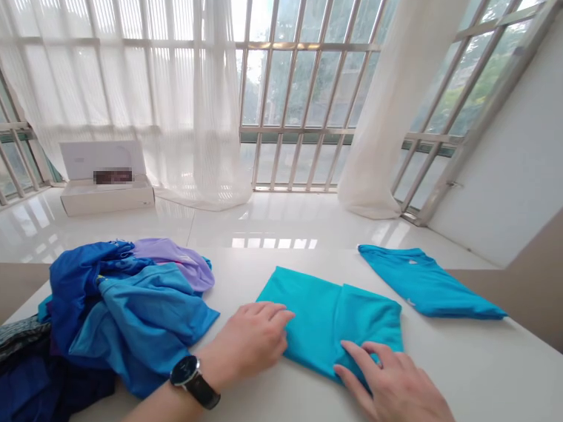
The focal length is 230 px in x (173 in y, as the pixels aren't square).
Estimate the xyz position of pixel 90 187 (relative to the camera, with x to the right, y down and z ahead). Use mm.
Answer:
(-862, -135, 867)

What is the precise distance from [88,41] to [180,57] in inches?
13.58

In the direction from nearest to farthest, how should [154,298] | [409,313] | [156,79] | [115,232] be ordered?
1. [154,298]
2. [409,313]
3. [156,79]
4. [115,232]

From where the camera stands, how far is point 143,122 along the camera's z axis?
2.931 feet

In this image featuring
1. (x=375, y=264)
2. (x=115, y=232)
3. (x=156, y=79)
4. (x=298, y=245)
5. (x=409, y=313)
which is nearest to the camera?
(x=409, y=313)

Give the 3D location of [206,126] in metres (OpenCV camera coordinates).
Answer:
(-0.318, -0.491, 0.923)

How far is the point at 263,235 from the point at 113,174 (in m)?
0.984

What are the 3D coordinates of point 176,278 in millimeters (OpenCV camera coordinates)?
(-174, 150, 369)

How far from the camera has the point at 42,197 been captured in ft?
3.240

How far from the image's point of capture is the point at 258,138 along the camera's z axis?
1.092 m

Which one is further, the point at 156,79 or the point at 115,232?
the point at 115,232

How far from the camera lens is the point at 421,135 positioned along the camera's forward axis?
1.058m

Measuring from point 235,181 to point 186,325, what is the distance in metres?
0.844

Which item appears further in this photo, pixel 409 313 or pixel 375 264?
pixel 375 264

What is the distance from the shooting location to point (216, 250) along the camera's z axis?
1493mm

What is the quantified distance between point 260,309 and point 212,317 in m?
0.097

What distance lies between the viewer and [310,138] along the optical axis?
1182 mm

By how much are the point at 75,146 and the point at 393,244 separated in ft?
4.915

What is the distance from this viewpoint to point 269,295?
0.477 m

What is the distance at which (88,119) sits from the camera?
2.698 ft

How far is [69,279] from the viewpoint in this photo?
26.2 cm

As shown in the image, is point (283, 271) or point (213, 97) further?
point (213, 97)

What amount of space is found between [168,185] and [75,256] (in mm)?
871
